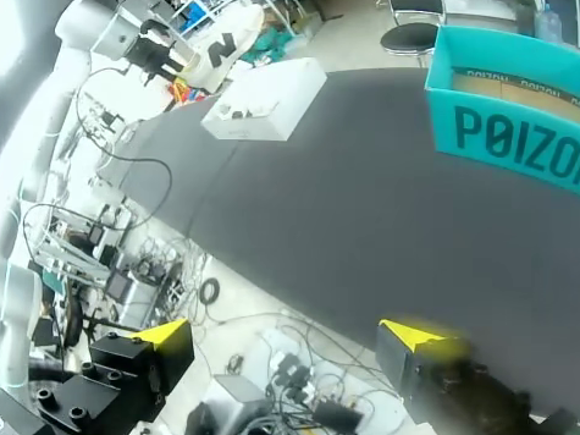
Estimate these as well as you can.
pixel (x=290, y=222) distance from viewpoint (m)	0.57
range to pixel (x=398, y=155) (m)	0.50
distance camera to pixel (x=128, y=155) (m)	1.81
farther one between pixel (x=248, y=194) and pixel (x=221, y=317)	pixel (x=221, y=317)
camera-nearest of pixel (x=128, y=268) and pixel (x=193, y=413)	pixel (x=193, y=413)
